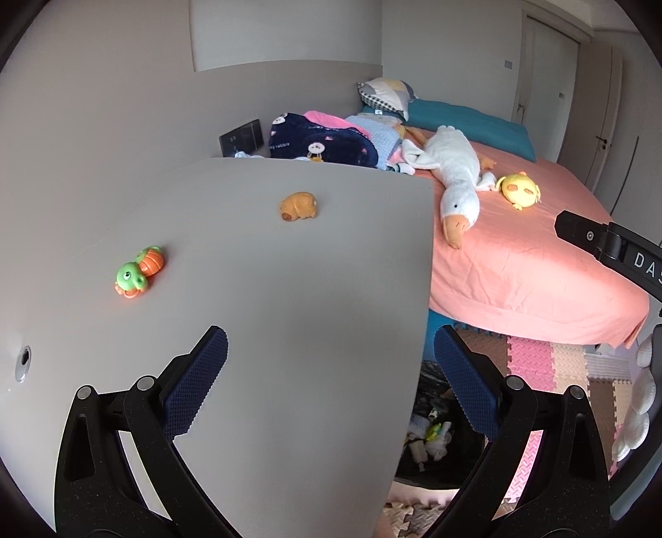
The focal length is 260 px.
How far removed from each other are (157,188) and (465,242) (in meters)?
0.868

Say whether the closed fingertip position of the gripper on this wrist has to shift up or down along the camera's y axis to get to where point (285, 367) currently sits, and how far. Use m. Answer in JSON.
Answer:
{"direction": "down", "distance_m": 0.045}

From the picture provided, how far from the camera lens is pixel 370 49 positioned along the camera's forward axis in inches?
64.23

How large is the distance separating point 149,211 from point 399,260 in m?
0.415

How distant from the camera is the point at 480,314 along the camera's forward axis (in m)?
0.911

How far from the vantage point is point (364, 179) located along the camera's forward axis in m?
0.399

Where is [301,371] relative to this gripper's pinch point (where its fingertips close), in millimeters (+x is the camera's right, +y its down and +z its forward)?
(-24, 47, 50)

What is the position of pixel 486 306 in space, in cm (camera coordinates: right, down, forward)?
(61.2, 17.3, 87.2)

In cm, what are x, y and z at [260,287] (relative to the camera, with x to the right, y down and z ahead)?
(-7.0, 2.4, 23.9)

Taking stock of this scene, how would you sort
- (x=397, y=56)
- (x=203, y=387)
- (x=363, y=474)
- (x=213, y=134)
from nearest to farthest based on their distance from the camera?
(x=203, y=387), (x=363, y=474), (x=213, y=134), (x=397, y=56)

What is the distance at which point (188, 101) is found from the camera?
398 mm

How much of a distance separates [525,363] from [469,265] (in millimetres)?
590

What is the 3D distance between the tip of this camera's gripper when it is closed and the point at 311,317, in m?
0.088

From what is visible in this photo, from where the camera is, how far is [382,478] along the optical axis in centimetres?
12.1

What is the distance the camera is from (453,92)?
2.114 m

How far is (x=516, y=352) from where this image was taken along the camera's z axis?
880 millimetres

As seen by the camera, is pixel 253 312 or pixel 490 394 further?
pixel 253 312

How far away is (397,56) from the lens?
201.4 cm

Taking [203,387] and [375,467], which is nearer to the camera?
[203,387]

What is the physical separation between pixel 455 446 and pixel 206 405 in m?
0.822

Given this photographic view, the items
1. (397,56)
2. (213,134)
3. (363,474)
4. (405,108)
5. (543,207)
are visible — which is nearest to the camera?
(363,474)

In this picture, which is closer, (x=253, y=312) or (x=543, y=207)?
(x=253, y=312)

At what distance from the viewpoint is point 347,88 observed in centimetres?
129.6

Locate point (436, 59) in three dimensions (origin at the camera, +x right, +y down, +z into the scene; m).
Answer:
(1.108, -2.169, 1.907)

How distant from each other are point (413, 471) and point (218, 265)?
32.70 inches

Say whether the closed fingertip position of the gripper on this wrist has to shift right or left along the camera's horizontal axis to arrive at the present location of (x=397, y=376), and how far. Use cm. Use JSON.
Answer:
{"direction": "right", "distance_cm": 4.9}

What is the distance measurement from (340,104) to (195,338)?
4.731ft
